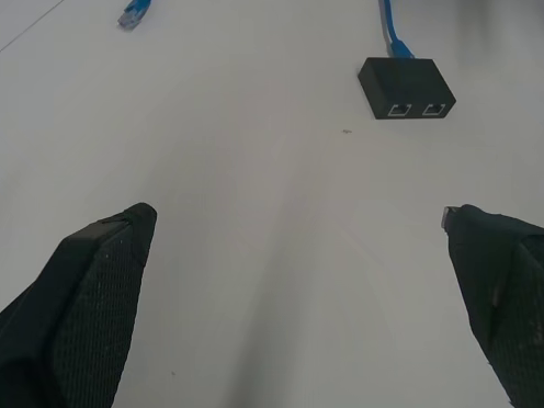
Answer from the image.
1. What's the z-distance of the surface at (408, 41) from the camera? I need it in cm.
33.2 centimeters.
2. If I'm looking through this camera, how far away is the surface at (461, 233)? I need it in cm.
9.5 centimeters.
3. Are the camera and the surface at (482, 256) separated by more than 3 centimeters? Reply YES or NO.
YES.
